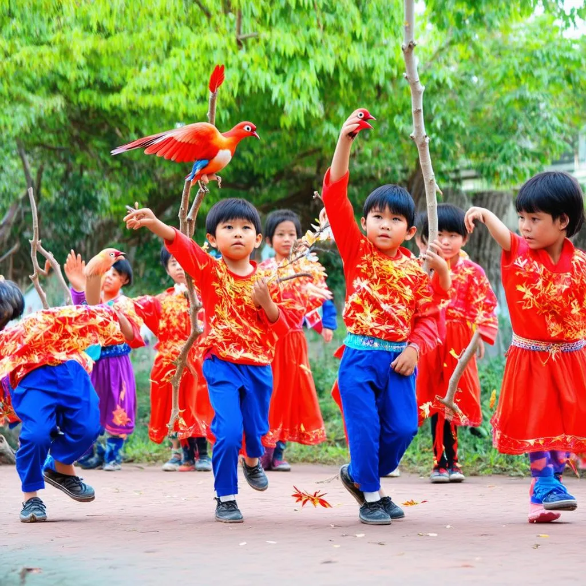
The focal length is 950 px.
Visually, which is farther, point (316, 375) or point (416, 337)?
point (316, 375)

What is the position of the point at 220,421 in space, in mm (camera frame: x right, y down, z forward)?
(-376, 662, 4902)

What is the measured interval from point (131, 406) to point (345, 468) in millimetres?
3853

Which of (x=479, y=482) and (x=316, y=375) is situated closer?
(x=479, y=482)

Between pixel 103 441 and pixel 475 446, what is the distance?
3.97 m

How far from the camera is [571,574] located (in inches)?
135

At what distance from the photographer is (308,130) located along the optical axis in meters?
10.5

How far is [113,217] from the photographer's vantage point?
1279 centimetres

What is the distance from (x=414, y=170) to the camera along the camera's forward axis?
1207cm

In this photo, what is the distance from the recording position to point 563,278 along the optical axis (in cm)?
466

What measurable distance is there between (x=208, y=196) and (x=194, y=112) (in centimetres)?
239

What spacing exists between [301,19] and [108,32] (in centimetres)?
219

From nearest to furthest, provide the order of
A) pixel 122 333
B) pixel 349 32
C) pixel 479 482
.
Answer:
1. pixel 122 333
2. pixel 479 482
3. pixel 349 32

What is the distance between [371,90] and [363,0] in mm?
941

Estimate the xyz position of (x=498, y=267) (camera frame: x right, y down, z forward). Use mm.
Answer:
(2608, -324, 12102)

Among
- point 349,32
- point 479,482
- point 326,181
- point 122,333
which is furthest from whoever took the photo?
point 349,32

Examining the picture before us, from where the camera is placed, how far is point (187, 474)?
789 centimetres

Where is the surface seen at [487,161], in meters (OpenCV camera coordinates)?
(2.29, -1.55, 11.23)

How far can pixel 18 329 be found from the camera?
17.1 ft

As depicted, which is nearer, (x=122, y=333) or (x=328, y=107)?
(x=122, y=333)

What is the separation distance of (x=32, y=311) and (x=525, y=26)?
793 centimetres

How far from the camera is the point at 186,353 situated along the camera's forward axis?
16.5ft

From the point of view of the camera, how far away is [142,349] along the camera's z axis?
13.0 metres
